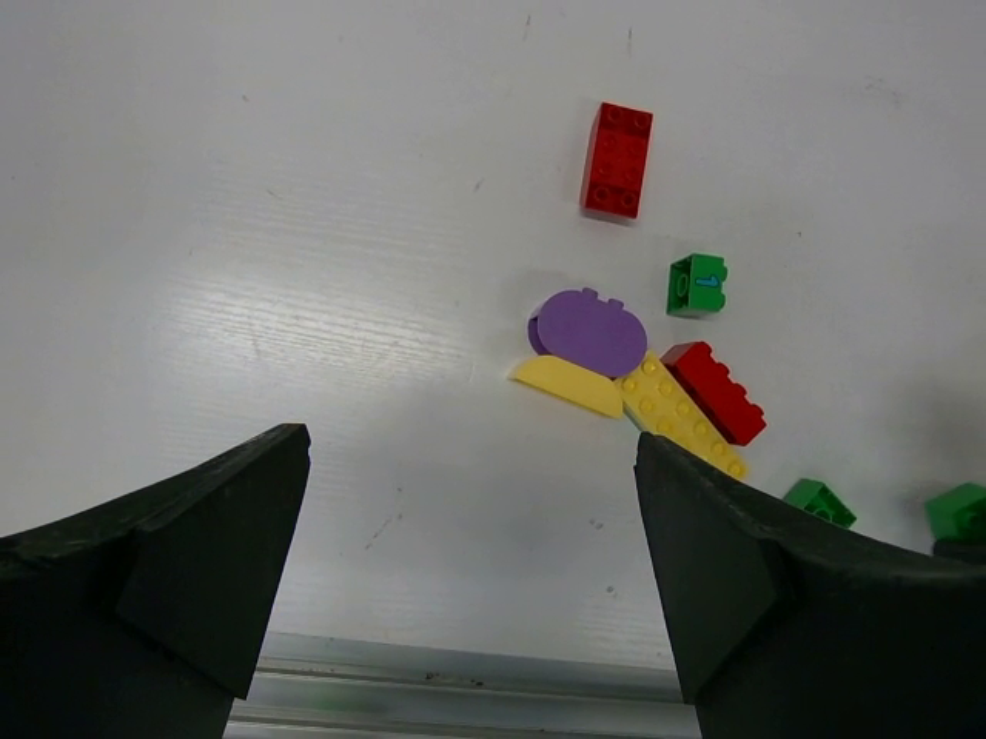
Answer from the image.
Q1. After a vertical flip of this frame, where would the small green brick at (697, 280) appear: left or right?
A1. Right.

Q2. If the yellow lego at (546, 373) tows the small green brick at (697, 280) behind it, which way is the pair heading in the image, left or right?
A2. Left.

